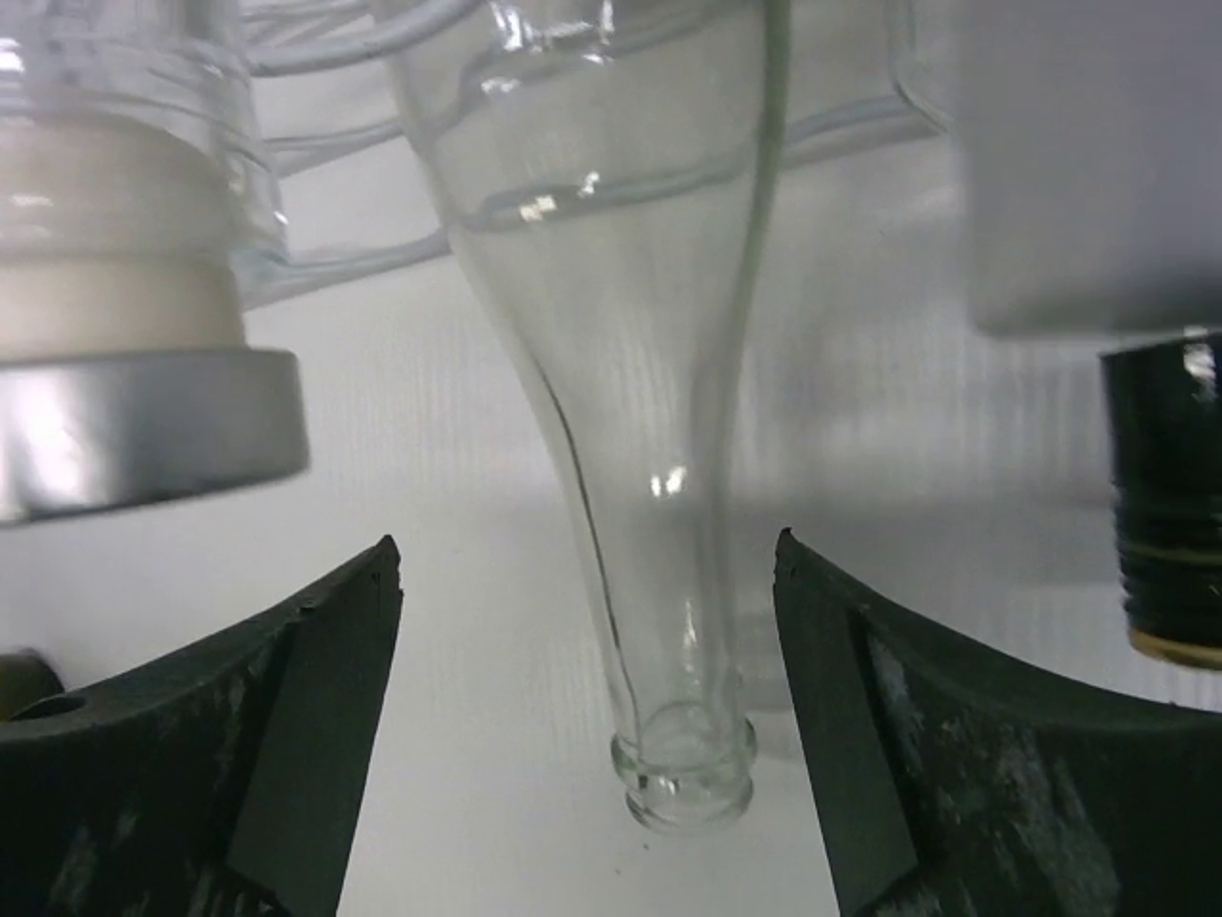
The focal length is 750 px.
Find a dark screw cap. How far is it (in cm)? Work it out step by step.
Pixel: (1161, 507)
Endpoints: (1160, 342), (1160, 660)
Size in pixels = 660 - 342 = 318 px
Actual size: about 4.5 cm
Distance from the camera = focal length * actual size / size in pixels = 750 * 4.5 / 318 = 10.6 cm
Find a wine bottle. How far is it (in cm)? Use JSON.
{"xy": [631, 383], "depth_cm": 20.0}
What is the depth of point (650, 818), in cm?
21.1
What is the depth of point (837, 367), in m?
0.177
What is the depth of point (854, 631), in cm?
9.9
